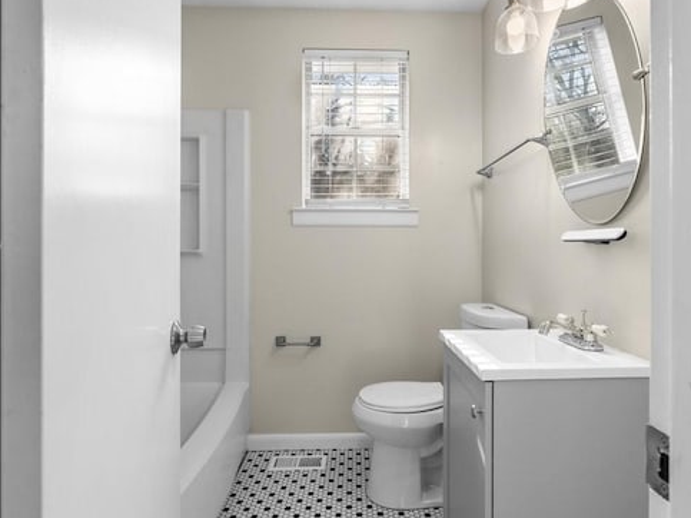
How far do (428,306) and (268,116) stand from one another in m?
1.39

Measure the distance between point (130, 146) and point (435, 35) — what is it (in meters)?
2.23

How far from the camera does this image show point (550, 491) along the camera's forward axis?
1.12 meters

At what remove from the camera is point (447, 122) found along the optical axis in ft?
8.21

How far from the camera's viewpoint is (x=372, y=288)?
2.53 metres

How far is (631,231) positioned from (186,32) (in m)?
2.40

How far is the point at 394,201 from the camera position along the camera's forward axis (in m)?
2.54

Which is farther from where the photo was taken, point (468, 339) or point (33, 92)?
point (468, 339)

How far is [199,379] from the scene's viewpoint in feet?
8.37

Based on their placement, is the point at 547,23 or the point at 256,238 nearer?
the point at 547,23

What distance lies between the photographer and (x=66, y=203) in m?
0.52

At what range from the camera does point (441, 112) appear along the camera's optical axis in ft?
8.19

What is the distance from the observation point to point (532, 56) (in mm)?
1809

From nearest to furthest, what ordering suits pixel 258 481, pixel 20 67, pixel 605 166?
pixel 20 67
pixel 605 166
pixel 258 481

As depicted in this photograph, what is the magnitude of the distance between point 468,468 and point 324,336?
1.32 metres

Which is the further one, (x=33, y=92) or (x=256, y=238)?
(x=256, y=238)

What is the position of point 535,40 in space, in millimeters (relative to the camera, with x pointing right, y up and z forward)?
(682, 781, 1561)

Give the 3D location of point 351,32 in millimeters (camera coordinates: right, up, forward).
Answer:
(35, 1267, 2475)

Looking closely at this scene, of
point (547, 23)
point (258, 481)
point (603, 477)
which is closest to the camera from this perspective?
point (603, 477)

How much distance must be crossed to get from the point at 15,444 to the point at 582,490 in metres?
1.19

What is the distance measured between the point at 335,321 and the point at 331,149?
968 millimetres

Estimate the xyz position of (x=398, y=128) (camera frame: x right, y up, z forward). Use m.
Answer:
(0.31, 0.75, 2.54)

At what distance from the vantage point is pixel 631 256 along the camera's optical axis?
124 cm
